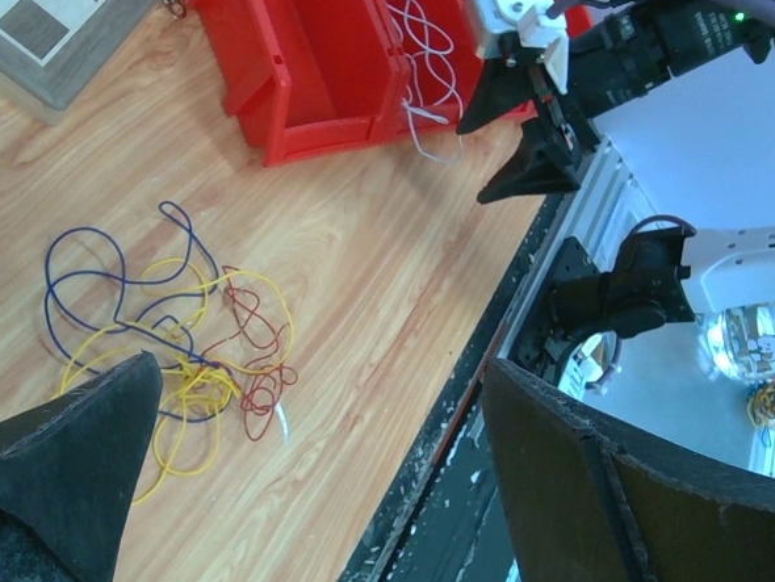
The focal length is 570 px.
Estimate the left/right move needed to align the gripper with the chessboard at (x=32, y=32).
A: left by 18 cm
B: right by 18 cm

A

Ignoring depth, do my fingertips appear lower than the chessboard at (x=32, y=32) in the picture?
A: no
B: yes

B

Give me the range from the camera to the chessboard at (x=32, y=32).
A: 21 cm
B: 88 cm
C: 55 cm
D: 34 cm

D

